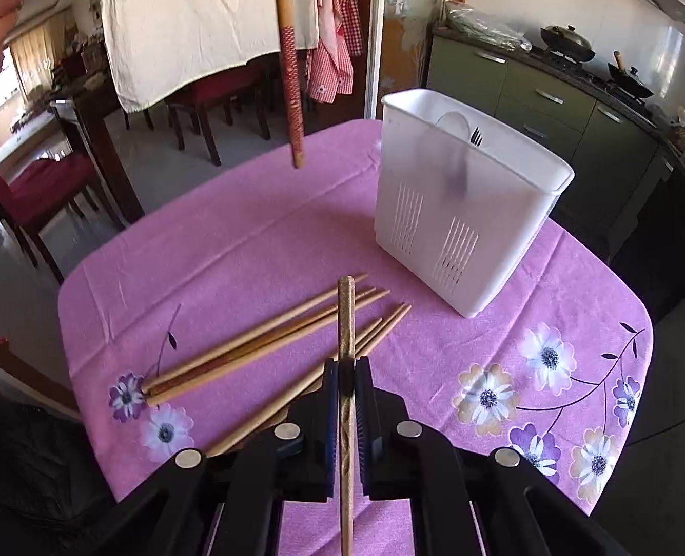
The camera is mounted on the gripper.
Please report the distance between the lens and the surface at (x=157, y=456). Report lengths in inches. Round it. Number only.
8
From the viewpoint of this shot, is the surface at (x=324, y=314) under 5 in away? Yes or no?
no
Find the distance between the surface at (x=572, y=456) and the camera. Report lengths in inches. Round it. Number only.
8
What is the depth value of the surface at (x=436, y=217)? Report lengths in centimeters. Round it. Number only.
24
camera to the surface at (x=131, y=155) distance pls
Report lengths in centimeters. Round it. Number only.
191
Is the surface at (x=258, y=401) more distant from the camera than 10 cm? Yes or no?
yes
